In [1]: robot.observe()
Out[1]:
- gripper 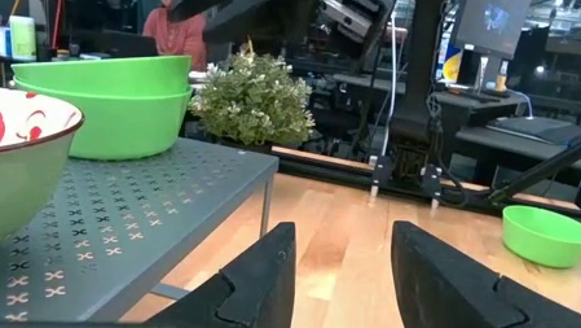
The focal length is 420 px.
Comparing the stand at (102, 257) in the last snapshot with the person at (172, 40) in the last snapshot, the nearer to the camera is the stand.
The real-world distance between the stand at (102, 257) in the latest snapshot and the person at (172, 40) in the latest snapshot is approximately two hundred forty-four centimetres.
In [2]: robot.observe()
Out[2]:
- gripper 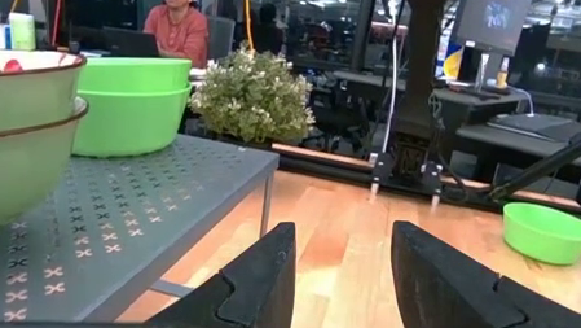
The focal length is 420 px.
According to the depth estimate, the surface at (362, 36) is one hundred forty-two centimetres from the camera.
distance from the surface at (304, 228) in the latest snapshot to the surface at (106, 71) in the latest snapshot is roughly thirty-five centimetres
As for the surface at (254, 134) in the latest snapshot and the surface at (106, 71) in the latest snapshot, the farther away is the surface at (254, 134) in the latest snapshot.
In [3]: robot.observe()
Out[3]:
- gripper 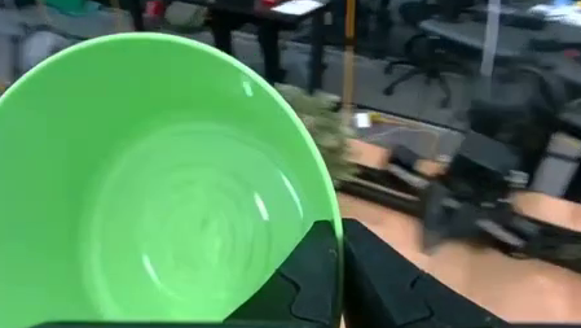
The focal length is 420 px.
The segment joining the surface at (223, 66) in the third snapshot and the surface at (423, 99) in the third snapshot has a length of two hundred seventy-seven centimetres.
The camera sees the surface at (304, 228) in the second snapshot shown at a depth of fifty-six centimetres.
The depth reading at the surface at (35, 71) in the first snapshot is twenty-nine centimetres.
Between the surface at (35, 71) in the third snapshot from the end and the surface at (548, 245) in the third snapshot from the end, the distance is fifty-nine centimetres.
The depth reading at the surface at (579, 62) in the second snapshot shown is two hundred forty-four centimetres.
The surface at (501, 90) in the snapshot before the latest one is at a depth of one hundred thirty-one centimetres.
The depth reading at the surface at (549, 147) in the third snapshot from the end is ninety-nine centimetres.
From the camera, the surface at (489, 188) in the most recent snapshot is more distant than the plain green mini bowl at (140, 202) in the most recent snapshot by thirty centimetres.
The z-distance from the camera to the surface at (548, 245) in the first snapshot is fifty-three centimetres.
